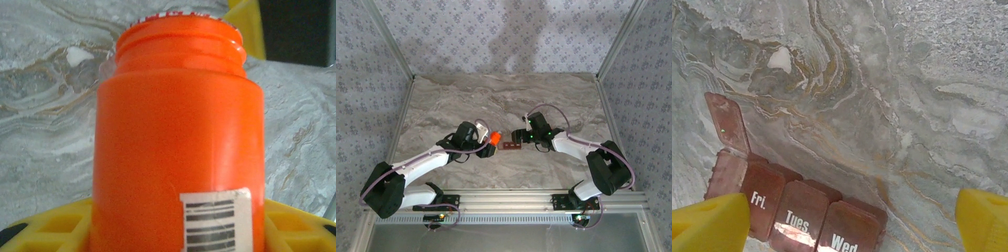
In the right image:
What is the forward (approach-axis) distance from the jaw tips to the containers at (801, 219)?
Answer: 31 mm
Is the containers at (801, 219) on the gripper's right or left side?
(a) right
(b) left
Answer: (b) left
